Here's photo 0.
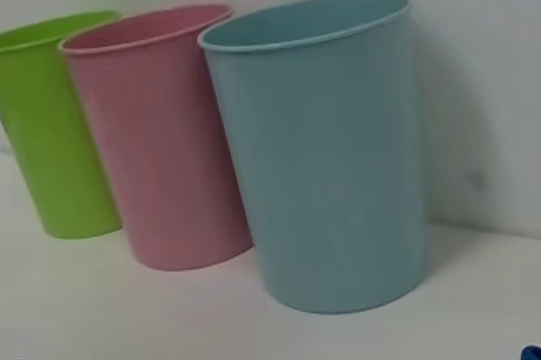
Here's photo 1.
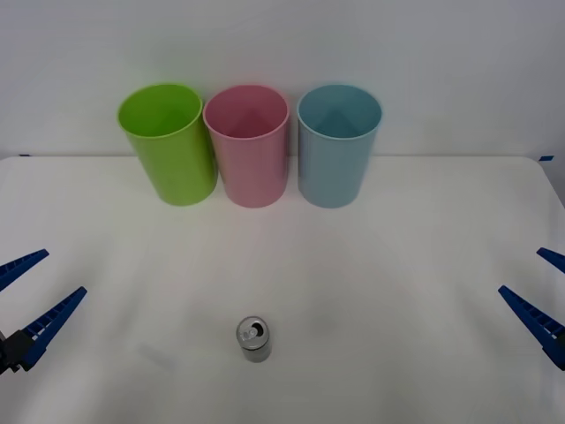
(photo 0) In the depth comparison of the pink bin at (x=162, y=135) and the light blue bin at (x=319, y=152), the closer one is the light blue bin.
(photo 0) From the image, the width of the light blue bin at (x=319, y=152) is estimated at 14.3 cm.
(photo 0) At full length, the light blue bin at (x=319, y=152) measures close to 26.7 cm.
